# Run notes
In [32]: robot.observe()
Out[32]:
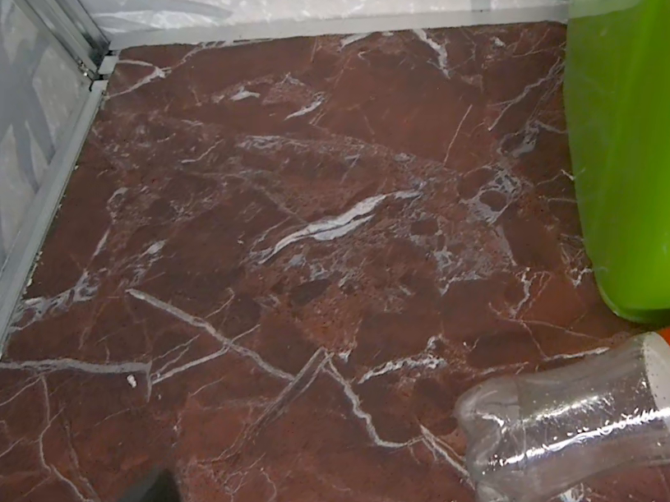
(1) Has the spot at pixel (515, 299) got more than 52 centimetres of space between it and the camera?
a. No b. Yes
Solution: a.
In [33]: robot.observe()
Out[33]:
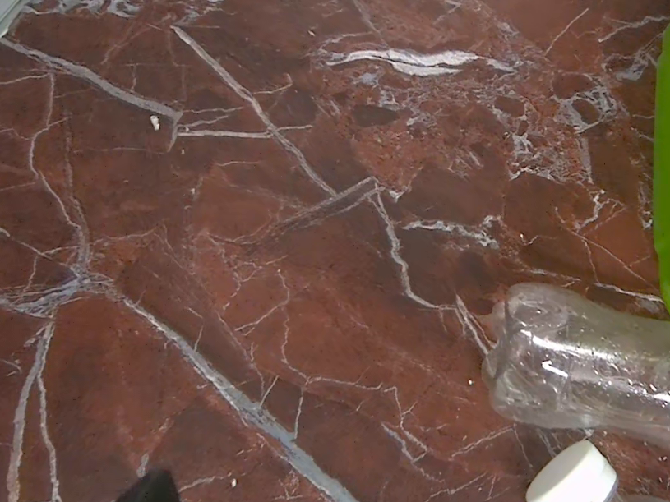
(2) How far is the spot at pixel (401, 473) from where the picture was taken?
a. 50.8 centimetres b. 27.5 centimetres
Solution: b.
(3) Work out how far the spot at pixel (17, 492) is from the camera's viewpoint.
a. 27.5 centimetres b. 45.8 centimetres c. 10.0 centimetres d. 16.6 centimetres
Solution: a.
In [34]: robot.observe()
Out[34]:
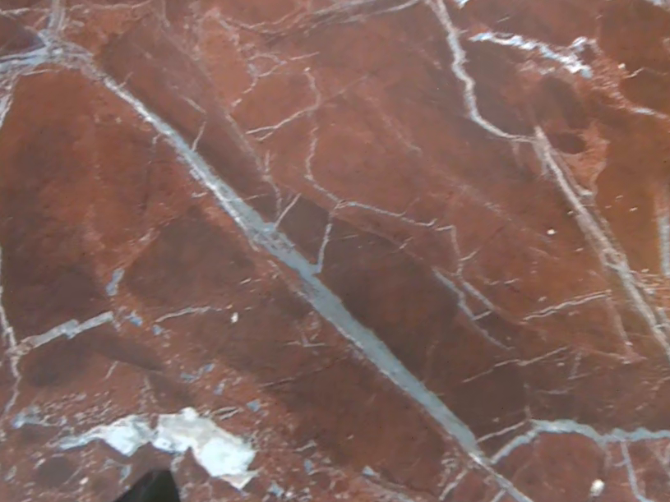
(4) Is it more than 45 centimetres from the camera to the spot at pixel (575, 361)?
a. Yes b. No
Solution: b.
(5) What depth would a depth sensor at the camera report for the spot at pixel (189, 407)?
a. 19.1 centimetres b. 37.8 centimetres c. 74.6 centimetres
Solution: a.
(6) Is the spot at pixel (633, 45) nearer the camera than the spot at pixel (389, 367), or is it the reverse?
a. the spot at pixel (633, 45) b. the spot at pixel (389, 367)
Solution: b.
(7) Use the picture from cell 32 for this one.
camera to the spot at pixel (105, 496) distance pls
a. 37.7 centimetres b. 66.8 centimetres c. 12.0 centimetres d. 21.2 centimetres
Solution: a.
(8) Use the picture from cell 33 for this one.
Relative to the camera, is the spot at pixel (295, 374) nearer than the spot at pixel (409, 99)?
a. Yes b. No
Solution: a.
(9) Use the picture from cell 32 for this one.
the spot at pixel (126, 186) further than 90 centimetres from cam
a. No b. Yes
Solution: a.
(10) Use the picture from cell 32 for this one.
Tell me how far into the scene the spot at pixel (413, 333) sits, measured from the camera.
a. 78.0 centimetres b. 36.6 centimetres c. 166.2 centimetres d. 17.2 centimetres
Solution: b.
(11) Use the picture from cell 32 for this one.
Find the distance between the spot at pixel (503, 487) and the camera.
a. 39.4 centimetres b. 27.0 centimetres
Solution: b.
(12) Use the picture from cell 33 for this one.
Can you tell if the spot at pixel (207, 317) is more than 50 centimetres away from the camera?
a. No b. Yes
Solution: a.
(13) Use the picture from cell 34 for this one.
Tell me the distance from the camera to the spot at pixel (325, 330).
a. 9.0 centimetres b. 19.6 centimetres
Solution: b.
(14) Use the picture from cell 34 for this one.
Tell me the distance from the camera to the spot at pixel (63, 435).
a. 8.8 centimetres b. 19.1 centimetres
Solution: b.
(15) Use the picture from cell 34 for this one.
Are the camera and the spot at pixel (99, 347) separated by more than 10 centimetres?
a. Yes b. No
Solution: a.
